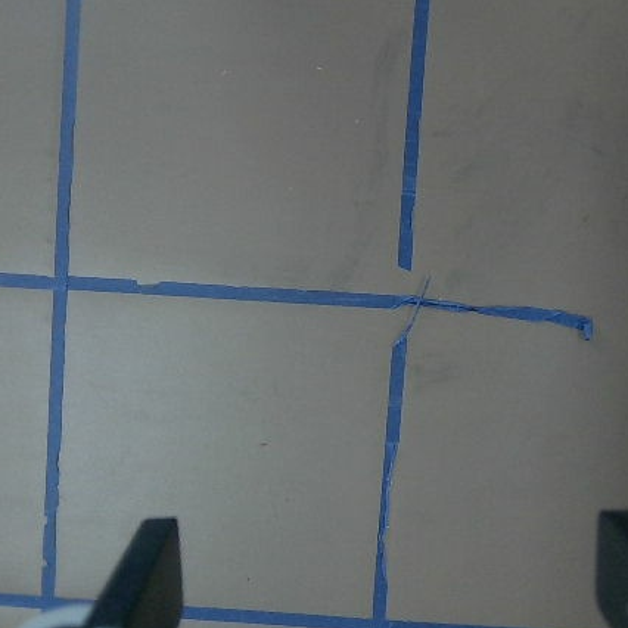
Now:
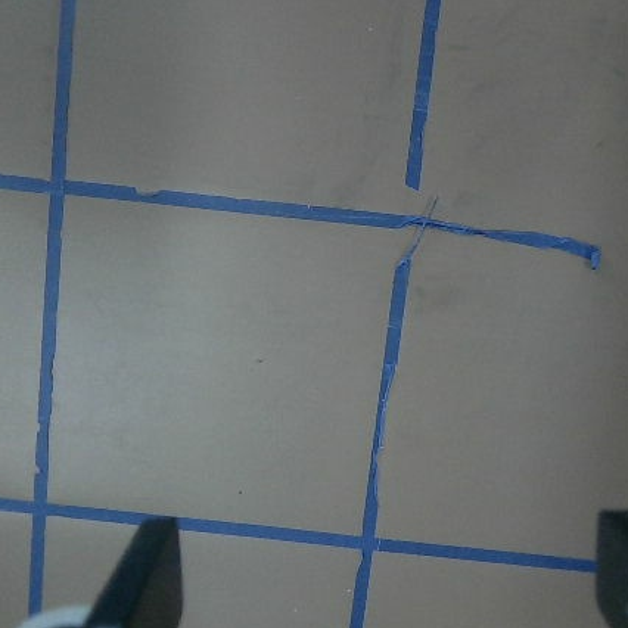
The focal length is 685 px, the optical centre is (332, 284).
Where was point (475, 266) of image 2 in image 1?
[470, 342]
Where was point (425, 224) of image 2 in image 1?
[419, 303]
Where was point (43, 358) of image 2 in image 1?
[49, 451]
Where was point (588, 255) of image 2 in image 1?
[581, 327]
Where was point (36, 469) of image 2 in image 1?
[43, 563]
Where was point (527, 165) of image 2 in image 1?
[515, 243]
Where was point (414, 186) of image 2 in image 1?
[407, 267]
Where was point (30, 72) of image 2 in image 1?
[32, 175]
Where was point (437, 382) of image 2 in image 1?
[439, 459]
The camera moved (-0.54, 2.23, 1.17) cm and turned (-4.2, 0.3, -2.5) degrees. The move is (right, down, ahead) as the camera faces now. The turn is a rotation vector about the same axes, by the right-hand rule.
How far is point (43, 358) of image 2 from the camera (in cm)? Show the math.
Match in image 1: (49, 451)
Lens distortion: small
Corrected for the turn = (49, 451) rotated by (4.2, -0.3, 2.5) degrees = (43, 387)
Parallax in y = 387 − 358 = 29 px
Pixels from centre = 387 − 284 = 103 px
Depth = (focal length × move down − pixels from centre × move ahead) ÷ parallax = (685 × 2.23 − 103 × 1.17) ÷ 29 = (1527.55 − 120.51) ÷ 29 = 1407.04 ÷ 29 = 48.5 cm
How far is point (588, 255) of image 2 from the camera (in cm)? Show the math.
Match in image 1: (581, 327)
Lens distortion: small
Corrected for the turn = (581, 327) rotated by (4.2, -0.3, 2.5) degrees = (575, 287)
Parallax in y = 287 − 255 = 32 px
Pixels from centre = 287 − 284 = 3 px
Depth = (focal length × move down − pixels from centre × move ahead) ÷ parallax = (685 × 2.23 − 3 × 1.17) ÷ 32 = (1527.55 − 3.51) ÷ 32 = 1524.04 ÷ 32 = 47.6 cm
